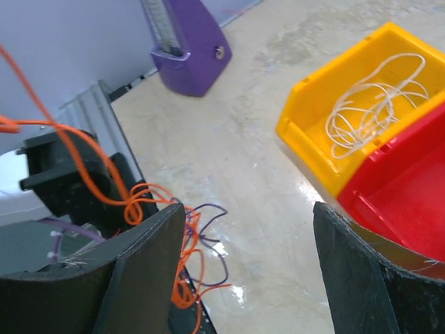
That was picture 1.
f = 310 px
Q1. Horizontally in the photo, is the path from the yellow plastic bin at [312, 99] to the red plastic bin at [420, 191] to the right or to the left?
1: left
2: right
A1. 2

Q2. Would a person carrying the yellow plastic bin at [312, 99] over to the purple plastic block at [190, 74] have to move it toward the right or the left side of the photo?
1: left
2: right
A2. 1

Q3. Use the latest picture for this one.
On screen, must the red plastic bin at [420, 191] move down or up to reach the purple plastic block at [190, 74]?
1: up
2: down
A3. 1

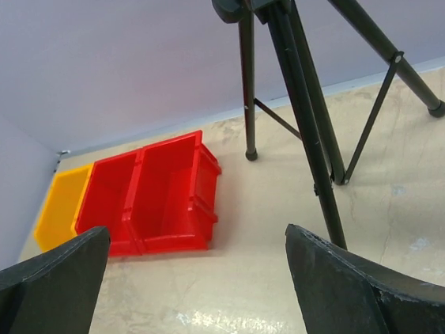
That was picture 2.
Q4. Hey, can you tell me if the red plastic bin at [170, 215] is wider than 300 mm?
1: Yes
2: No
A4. 2

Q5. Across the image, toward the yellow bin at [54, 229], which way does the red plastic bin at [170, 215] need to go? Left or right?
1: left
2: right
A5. 1

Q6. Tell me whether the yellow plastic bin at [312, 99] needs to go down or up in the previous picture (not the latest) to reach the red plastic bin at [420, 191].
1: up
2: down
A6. 2

